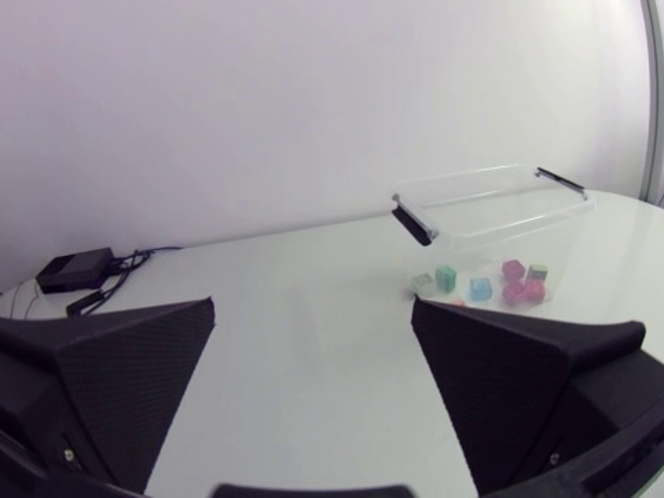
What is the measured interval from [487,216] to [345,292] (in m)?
0.279

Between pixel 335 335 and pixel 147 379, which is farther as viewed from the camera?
pixel 335 335

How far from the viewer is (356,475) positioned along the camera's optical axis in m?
0.260

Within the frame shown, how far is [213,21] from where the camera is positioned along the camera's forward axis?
0.490 meters

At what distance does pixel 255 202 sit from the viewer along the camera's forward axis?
71.5 cm

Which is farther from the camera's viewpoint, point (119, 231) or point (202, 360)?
point (119, 231)

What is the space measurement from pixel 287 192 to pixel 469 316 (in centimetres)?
67.1

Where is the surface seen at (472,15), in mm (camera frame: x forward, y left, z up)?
(539, -349, 543)

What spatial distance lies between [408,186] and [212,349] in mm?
384

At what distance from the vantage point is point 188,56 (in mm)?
520

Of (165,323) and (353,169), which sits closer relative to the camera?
(165,323)

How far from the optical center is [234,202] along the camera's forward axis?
0.707 metres

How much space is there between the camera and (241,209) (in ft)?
2.358

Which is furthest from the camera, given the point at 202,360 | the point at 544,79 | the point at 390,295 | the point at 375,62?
the point at 544,79

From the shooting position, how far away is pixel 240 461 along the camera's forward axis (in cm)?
27.9

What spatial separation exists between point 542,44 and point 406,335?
0.845 meters

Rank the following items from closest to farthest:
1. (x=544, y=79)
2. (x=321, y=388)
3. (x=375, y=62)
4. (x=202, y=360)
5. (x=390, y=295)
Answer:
1. (x=321, y=388)
2. (x=202, y=360)
3. (x=390, y=295)
4. (x=375, y=62)
5. (x=544, y=79)

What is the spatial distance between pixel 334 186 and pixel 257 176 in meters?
0.178

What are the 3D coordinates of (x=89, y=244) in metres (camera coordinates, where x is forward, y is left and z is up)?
(0.697, 0.686, 0.000)

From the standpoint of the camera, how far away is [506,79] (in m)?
0.630

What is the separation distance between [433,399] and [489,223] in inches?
12.41

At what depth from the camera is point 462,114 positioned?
0.668 m

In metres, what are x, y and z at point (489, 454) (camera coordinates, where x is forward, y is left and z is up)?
(0.060, -0.040, -0.053)
